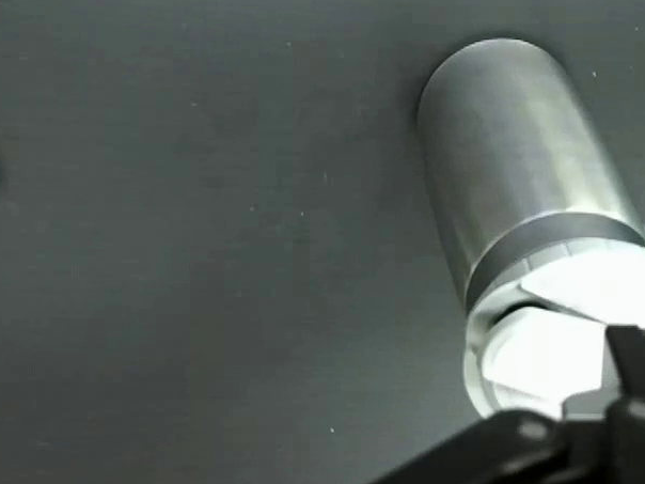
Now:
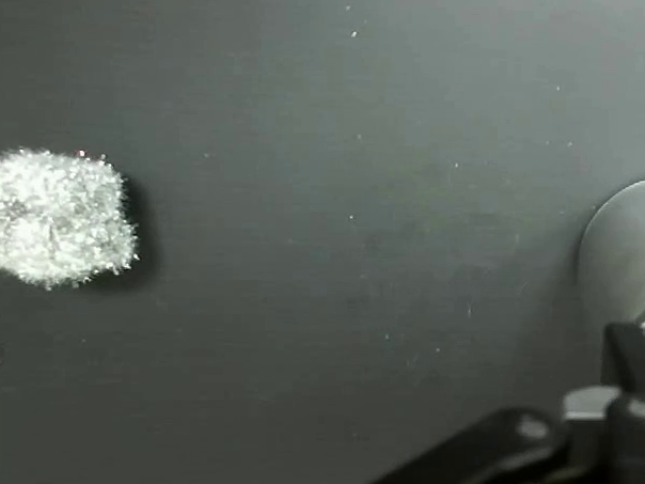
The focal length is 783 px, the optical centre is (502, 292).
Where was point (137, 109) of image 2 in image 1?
out of view
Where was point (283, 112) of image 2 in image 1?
[96, 7]
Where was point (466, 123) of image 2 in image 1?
[290, 2]
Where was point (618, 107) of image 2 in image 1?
out of view
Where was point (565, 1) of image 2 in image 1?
out of view
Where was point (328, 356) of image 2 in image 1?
[199, 231]
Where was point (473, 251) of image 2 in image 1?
[319, 122]
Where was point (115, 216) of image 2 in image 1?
out of view
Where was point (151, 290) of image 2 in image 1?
out of view
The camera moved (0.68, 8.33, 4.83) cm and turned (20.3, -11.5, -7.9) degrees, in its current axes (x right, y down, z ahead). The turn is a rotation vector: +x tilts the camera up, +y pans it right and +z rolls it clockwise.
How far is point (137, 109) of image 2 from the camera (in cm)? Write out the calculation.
Same point in image 1: out of view, so can't triangulate
Depth by eye ≈ 42.6 cm
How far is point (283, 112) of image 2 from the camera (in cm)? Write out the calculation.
Same point in image 1: (96, 7)
Lens distortion: small
Corrected for the turn = (96, 7) rotated by (-20.3, 11.5, 7.9) degrees = (317, 270)
Parallax in y = 270 − 112 = 158 px
Pixels from centre = 270 − 292 = -22 px
Depth = (focal length × move down − pixels from centre × move ahead) / parallax = (783 × 8.33 − (-22) × 4.83) / 158 = (6522.39 − (-106.26)) / 158 = 6628.65 / 158 = 42.0 cm
